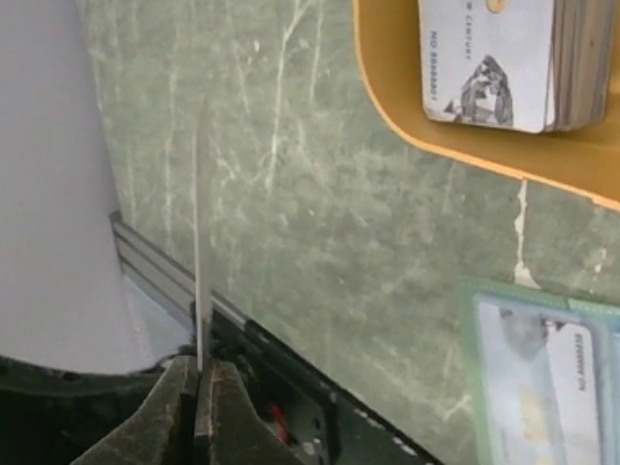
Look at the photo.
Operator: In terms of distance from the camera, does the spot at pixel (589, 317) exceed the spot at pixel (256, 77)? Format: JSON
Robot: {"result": false}
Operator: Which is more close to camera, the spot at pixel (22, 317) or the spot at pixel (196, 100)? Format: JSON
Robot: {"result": "spot at pixel (196, 100)"}
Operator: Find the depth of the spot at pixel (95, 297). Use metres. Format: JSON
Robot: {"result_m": 0.768}
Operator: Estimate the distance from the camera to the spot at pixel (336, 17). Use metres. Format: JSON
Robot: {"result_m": 0.354}
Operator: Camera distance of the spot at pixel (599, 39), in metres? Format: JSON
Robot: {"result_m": 0.235}
